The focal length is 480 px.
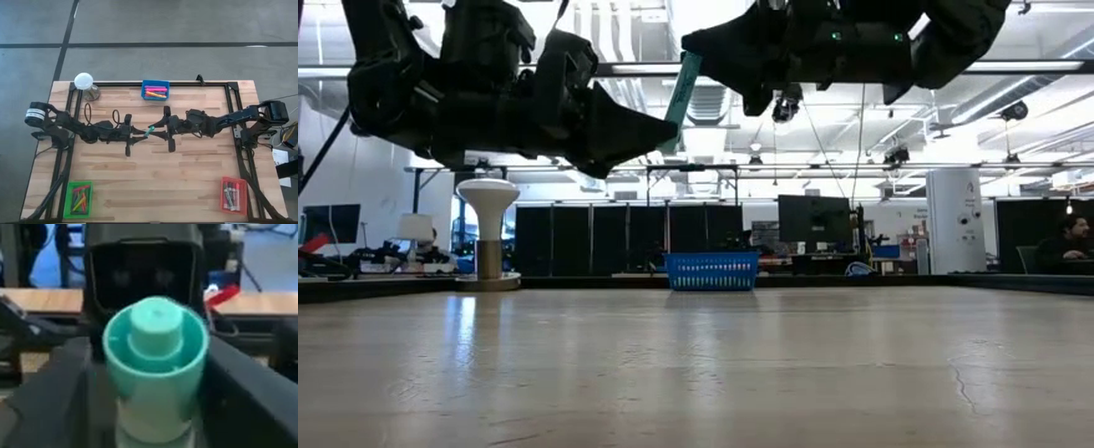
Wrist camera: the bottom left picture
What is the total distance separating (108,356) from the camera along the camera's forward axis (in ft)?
0.307

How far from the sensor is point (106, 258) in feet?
0.629

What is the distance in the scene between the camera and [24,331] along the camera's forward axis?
55.5 cm

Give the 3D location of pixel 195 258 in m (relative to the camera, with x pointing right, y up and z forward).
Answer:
(0.018, 0.031, 0.194)

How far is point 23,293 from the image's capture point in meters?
0.703

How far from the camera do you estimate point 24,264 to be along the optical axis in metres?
1.635

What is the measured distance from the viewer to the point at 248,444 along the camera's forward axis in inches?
3.28

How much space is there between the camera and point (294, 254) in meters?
3.101

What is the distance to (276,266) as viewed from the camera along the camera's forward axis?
2911mm

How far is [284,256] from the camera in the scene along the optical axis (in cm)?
307.2
